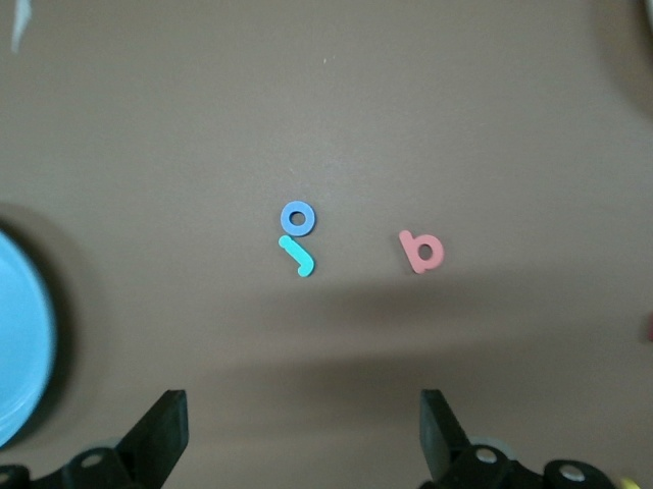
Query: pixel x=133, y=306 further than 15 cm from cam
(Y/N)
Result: Y
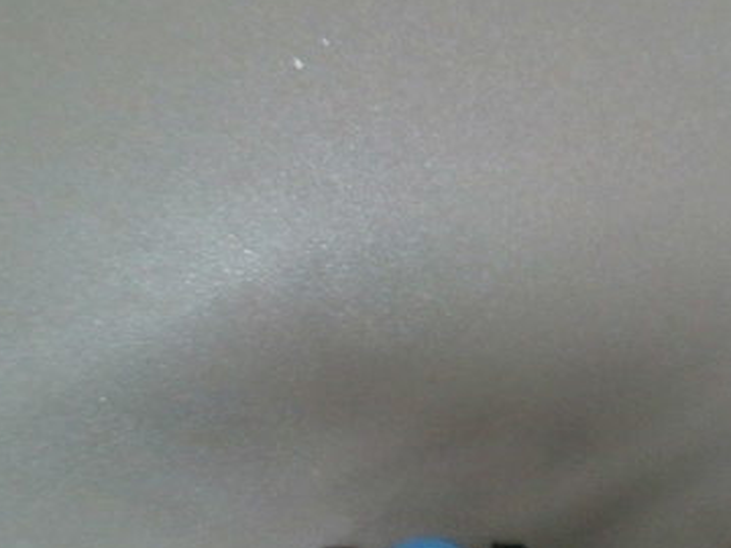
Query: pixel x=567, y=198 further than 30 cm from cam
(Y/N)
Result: N
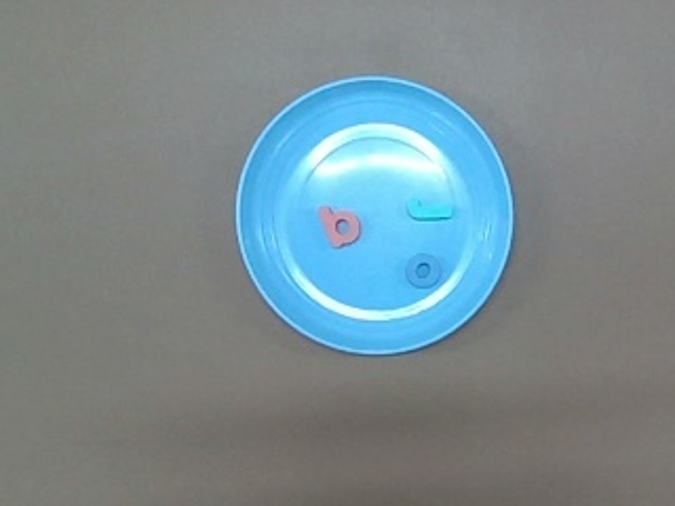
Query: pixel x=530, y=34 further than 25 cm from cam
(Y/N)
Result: Y
